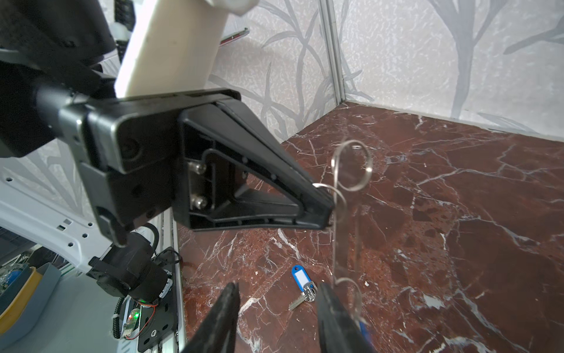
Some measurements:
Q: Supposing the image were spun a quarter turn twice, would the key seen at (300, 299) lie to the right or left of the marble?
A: right
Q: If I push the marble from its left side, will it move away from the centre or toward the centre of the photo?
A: away from the centre
